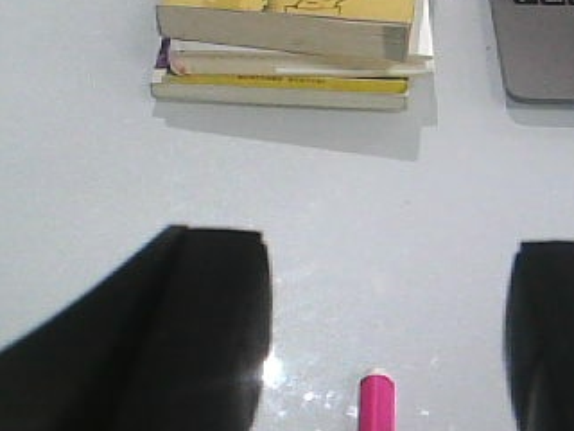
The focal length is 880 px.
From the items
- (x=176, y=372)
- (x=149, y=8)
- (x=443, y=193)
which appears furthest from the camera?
(x=149, y=8)

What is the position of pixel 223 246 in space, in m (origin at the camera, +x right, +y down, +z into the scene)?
(-0.008, 0.004, 0.114)

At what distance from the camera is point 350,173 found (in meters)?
0.499

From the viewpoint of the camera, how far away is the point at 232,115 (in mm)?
530

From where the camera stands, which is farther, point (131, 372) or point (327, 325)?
point (327, 325)

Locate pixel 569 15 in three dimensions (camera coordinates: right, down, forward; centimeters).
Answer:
(19.0, -13.3, 56.7)

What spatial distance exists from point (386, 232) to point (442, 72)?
0.438ft

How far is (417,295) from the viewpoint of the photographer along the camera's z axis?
0.448 metres

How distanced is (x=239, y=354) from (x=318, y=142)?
0.423 meters

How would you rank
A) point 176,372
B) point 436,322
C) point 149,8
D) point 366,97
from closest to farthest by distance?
point 176,372 → point 436,322 → point 366,97 → point 149,8

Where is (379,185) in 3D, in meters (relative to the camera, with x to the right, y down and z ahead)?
(0.051, -0.016, 0.493)

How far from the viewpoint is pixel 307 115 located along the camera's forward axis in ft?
1.732

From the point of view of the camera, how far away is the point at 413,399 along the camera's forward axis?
0.415m

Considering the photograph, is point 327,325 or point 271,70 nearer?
point 327,325

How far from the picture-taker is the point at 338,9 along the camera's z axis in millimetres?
484

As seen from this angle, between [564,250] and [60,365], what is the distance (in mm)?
59

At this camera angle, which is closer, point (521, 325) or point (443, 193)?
point (521, 325)

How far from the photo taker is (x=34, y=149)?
1.699 ft

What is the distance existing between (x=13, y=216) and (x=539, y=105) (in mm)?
306

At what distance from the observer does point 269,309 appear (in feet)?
0.380

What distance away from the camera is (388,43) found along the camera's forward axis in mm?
487

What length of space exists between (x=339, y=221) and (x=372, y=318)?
0.200 feet

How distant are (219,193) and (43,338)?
404mm
